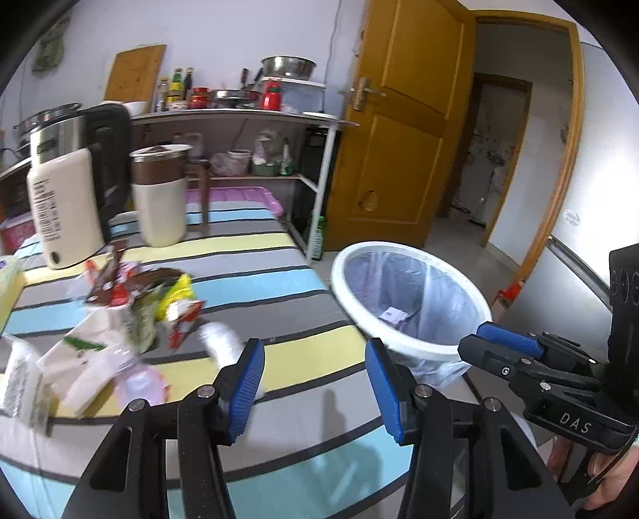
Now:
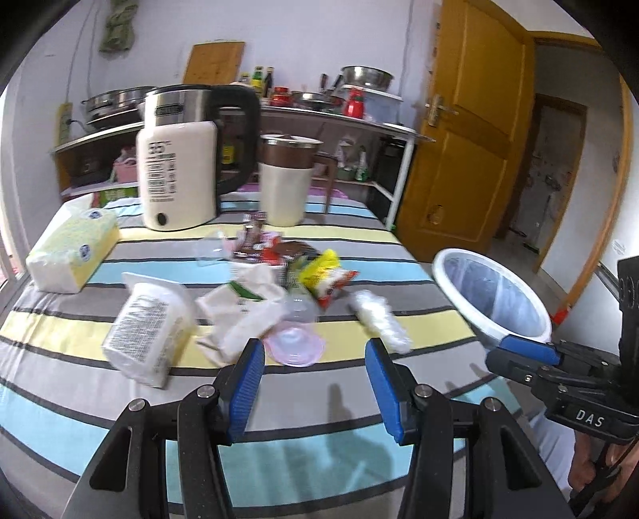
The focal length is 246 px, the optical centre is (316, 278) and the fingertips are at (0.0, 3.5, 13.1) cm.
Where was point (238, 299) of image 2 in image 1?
[77, 352]
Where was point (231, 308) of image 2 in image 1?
[71, 362]
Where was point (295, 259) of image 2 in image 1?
[144, 294]
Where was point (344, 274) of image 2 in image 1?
[190, 305]
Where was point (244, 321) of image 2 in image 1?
[84, 375]
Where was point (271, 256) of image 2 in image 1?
[123, 293]
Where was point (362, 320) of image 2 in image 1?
[211, 358]
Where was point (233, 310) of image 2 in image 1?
[72, 365]
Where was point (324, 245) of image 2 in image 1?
[196, 264]
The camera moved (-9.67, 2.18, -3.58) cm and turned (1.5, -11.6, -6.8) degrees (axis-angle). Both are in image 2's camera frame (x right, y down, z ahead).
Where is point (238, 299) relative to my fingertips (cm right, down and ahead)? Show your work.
In image 1: (77, 352)
Lens distortion: too large to triangulate
Estimated depth ≈ 17.2 cm
Right of the camera ≈ -5.7 cm
Down from the camera ≈ 1.5 cm
Offset = (right, down, depth) - fingertips = (-5.7, 1.5, 17.2) - (0.0, 3.5, 13.1) = (-5.7, -2.0, 4.1) cm
Between the fingers? no
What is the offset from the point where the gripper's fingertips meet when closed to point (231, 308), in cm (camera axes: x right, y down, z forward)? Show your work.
In image 1: (71, 362)
Lens distortion: too large to triangulate
Estimated depth ≈ 16.5 cm
Right of the camera ≈ -6.0 cm
Down from the camera ≈ 2.1 cm
Offset = (right, down, depth) - fingertips = (-6.0, 2.1, 16.5) - (0.0, 3.5, 13.1) = (-6.0, -1.4, 3.4) cm
Between the fingers? no
